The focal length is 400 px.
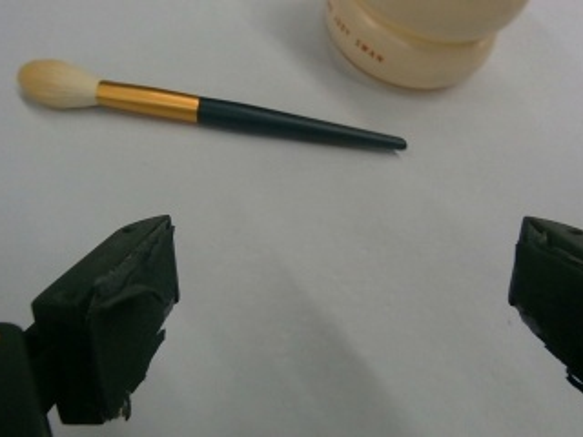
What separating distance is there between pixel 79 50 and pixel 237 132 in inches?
3.71

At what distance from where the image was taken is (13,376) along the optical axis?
56 millimetres

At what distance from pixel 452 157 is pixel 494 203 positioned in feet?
0.105

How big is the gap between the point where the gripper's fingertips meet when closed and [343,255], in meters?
0.064

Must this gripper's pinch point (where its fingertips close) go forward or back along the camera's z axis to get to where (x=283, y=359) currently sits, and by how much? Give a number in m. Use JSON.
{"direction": "forward", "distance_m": 0.040}

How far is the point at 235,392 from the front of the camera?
5.72 inches

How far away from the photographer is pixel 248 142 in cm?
19.4

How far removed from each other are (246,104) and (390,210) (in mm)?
86

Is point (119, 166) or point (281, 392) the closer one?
point (281, 392)

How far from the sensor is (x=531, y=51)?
0.856ft

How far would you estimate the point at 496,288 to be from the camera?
0.178 meters

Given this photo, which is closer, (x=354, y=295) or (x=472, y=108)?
(x=354, y=295)

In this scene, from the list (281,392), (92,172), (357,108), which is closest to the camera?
(281,392)

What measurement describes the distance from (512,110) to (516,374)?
154 millimetres

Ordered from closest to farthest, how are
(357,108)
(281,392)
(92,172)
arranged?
(281,392) < (92,172) < (357,108)

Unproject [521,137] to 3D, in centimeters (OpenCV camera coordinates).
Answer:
(13.3, -4.7, 22.3)

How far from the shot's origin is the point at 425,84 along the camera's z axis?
21.6 cm

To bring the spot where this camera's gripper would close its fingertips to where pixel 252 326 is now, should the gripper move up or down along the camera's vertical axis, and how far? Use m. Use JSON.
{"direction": "down", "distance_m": 0.036}

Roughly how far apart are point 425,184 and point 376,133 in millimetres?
36

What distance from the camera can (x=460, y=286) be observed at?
0.577 feet

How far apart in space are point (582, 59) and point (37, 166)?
1.105 feet

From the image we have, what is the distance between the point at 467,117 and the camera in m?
0.224

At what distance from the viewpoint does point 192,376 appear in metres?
0.146

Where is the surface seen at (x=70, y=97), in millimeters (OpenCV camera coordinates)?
(-100, -55, 181)

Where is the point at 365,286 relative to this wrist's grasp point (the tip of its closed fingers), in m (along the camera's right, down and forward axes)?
(0.019, 0.023, 0.058)

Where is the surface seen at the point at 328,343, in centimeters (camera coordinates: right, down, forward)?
(1.5, 5.0, 15.7)
